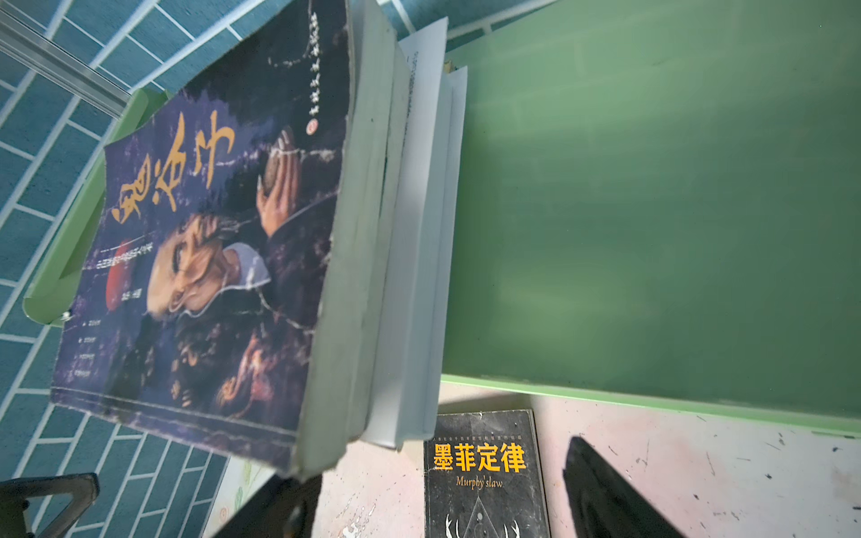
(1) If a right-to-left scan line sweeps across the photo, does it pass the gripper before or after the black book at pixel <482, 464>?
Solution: After.
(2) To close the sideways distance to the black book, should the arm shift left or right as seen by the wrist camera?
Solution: Right.
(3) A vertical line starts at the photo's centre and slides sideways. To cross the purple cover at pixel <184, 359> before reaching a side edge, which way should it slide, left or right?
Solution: Left.
